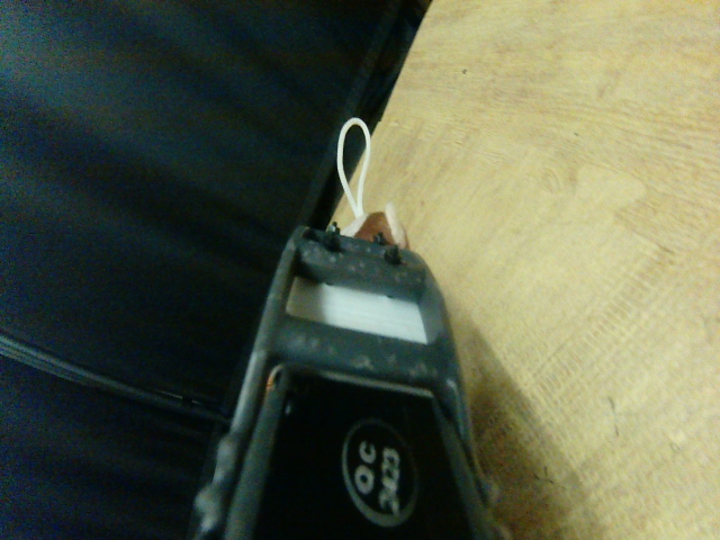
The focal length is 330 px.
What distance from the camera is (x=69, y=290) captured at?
1.524 ft

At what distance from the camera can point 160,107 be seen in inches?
16.66

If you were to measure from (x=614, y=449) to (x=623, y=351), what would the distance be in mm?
36

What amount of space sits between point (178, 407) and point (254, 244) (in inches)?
11.31

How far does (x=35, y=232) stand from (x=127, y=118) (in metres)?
0.177

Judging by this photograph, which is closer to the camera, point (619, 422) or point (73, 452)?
point (619, 422)

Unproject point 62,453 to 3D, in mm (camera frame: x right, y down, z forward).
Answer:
(-382, 292, 517)

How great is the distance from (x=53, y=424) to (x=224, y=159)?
0.446 meters

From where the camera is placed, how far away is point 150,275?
0.482 meters

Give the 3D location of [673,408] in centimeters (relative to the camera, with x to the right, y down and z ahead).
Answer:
(11.8, 5.4, 11.8)

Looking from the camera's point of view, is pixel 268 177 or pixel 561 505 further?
pixel 268 177

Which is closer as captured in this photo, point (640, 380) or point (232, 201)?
point (640, 380)

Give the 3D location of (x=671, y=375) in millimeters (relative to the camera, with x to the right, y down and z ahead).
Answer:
(120, 44, 123)

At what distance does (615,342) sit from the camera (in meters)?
0.142

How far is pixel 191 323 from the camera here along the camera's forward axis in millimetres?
518

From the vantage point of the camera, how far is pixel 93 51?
1.283 ft

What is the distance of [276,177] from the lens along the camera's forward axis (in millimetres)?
484

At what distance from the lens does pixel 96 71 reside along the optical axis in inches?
15.64

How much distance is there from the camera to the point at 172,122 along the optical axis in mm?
431

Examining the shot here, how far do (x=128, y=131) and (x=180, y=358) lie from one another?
0.321 metres

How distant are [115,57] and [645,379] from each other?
51.5 cm
